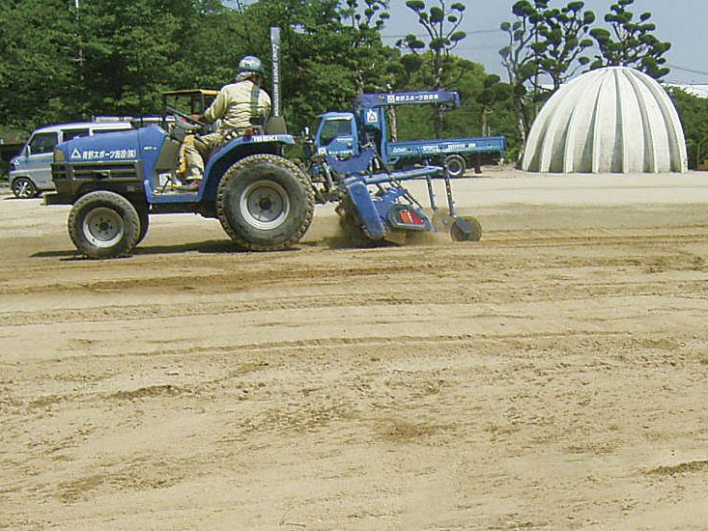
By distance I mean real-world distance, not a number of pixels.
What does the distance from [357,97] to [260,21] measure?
1170cm

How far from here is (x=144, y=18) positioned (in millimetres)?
32138

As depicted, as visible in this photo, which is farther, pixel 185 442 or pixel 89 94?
pixel 89 94

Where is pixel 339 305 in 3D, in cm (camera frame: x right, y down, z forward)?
(-12, 32, 689)

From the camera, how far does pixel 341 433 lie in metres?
4.27

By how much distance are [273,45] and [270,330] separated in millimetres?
5659

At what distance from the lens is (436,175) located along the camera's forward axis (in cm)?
1053

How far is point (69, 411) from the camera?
4621mm

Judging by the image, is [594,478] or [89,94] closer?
[594,478]

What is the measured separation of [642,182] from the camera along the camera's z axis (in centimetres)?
2707

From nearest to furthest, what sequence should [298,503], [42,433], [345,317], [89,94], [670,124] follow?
[298,503], [42,433], [345,317], [89,94], [670,124]

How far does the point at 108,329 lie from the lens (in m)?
6.31

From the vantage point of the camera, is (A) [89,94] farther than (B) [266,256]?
Yes

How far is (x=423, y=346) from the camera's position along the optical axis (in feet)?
18.7

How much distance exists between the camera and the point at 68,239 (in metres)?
12.5

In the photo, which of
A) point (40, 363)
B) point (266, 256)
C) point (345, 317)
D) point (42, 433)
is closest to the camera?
point (42, 433)

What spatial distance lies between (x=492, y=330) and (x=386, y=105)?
2369 centimetres

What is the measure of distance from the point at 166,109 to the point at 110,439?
6227 mm

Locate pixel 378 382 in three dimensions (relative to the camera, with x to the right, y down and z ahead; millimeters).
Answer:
(139, 677, 4998)

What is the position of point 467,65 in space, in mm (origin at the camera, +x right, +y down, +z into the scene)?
(7914, -14039, 60744)

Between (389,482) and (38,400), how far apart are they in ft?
7.14

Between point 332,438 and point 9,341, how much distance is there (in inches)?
117

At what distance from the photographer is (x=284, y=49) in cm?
3650
